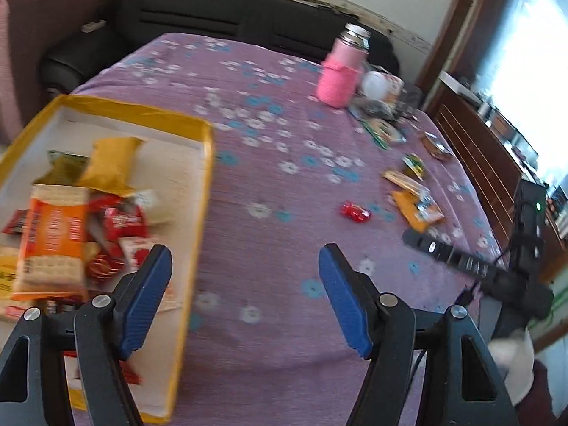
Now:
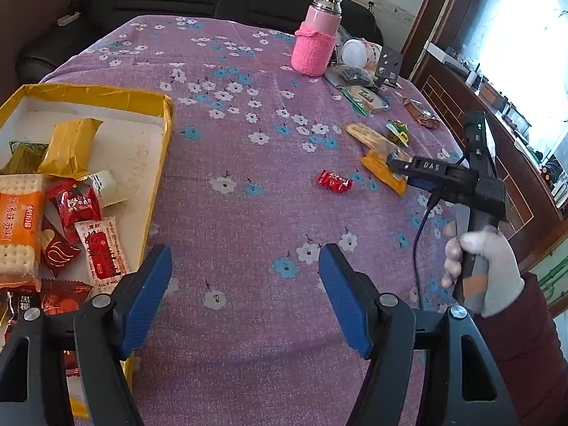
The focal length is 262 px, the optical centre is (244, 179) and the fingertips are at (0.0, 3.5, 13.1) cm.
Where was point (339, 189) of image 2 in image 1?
[360, 218]
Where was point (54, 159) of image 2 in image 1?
[98, 174]
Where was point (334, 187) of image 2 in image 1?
[356, 217]
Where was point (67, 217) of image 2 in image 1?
[113, 232]
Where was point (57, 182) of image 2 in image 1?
[98, 196]
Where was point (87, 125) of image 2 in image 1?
[131, 143]
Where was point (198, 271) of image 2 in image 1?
[235, 289]
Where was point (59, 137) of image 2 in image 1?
[103, 153]
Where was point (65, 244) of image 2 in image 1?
[110, 257]
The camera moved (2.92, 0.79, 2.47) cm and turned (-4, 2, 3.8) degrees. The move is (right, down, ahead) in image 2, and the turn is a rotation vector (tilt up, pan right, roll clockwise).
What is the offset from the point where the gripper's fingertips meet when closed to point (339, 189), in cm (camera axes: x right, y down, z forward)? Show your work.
Match in image 1: (360, 218)
Lens distortion: too large to triangulate
Estimated depth ≈ 29.5 cm
Right of the camera ≈ 11.2 cm
Down from the camera ≈ 1.2 cm
Offset = (right, down, depth) - fingertips = (11.2, 1.2, 29.5) - (0.0, 3.5, 13.1) = (11.2, -2.3, 16.4) cm
If I closed now, would that point be between the fingertips? no
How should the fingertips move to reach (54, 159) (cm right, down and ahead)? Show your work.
Match in image 1: (98, 174)
Lens distortion: too large to triangulate
Estimated depth ≈ 20.9 cm
Right of the camera ≈ -18.8 cm
Down from the camera ≈ -2.0 cm
Offset = (right, down, depth) - fingertips = (-18.8, -2.0, 20.9) - (0.0, 3.5, 13.1) = (-18.8, -5.5, 7.8) cm
If I closed now, would that point be between the fingertips? no
